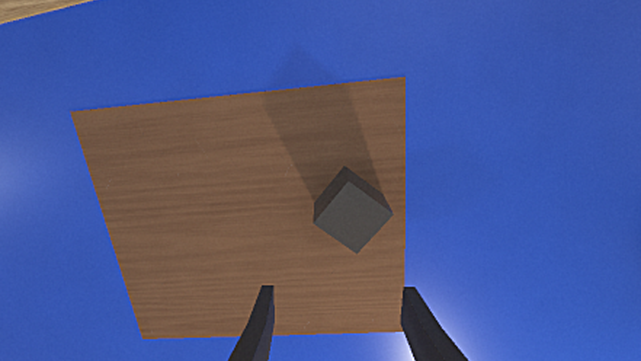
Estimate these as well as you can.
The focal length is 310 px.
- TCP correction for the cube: right 1 in; up 1 in
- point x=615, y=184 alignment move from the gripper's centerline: right 9 in; up 1 in
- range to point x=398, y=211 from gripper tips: 5 in
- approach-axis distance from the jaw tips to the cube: 3 in
